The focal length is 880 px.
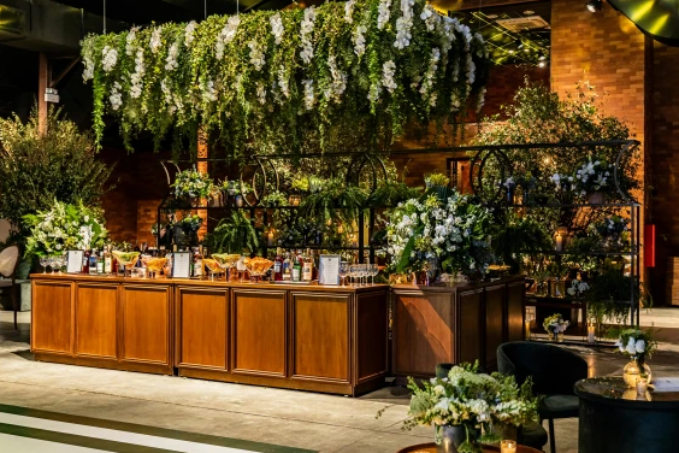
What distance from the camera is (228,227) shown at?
9175mm

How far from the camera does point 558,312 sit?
10.0 metres

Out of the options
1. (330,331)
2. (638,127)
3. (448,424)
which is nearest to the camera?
(448,424)

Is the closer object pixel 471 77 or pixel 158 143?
pixel 471 77

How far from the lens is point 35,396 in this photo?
7.19 m

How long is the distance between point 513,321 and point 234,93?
3398mm

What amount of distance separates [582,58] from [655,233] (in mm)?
3186

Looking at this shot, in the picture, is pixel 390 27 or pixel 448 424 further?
pixel 390 27

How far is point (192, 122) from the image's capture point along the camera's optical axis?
8.65 metres

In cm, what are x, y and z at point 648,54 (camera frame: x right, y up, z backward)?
(507, 282, -1441)

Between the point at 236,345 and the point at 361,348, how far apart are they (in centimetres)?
116

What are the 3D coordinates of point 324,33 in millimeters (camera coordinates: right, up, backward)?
(-127, 1641, -7508)

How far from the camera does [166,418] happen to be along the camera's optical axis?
634 cm

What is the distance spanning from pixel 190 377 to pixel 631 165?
6836mm

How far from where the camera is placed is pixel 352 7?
742cm

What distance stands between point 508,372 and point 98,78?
569cm

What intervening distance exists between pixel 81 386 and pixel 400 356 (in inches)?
108

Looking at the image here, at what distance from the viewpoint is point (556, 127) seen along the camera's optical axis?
1213 centimetres

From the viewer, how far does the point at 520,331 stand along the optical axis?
8.65 metres

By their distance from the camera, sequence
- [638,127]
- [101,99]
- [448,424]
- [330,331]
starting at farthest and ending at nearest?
1. [638,127]
2. [101,99]
3. [330,331]
4. [448,424]

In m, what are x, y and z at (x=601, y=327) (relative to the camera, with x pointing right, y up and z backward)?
(2.95, -1.13, -9.89)

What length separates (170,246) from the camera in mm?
9659
